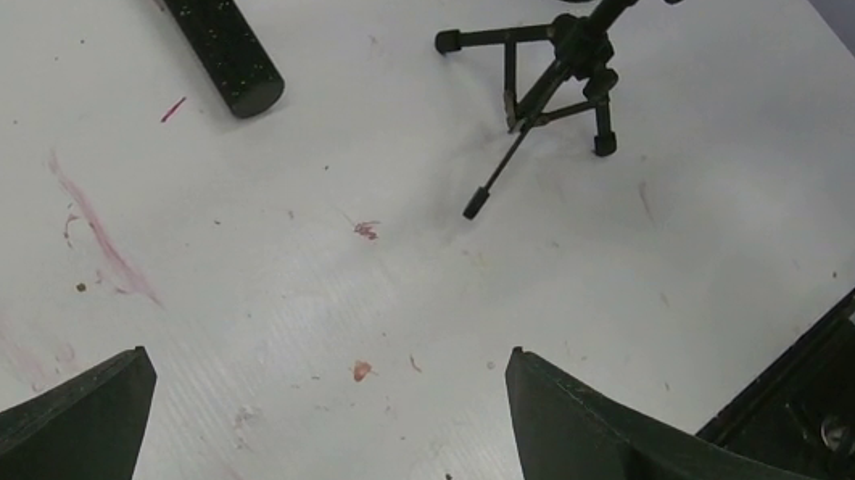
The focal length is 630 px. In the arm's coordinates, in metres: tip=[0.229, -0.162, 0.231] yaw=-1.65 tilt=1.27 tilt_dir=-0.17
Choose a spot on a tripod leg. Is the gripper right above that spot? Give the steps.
Tripod leg: pixel (603, 113)
Where the gripper would land: (237, 466)
Error right in the picture ≈ 0.247 m
Error up in the picture ≈ 0.254 m
Picture right, in the arm's axes = (cos(yaw), sin(yaw)) = (cos(-1.65), sin(-1.65)) = (-0.079, -0.997)
Picture up, in the arm's axes = (-sin(yaw), cos(yaw)) = (0.997, -0.079)
Move = error right × picture right + error up × picture up = 0.247 × (-0.079, -0.997) + 0.254 × (0.997, -0.079) = (0.234, -0.266) m
New position = tip + move = (0.229, -0.162) + (0.234, -0.266) = (0.463, -0.428) m
Length of the move = √(0.234² + (-0.266)²) = 0.354 m
Lined up (within 0.02 m)? 0.354 ≥ 0.02, so no
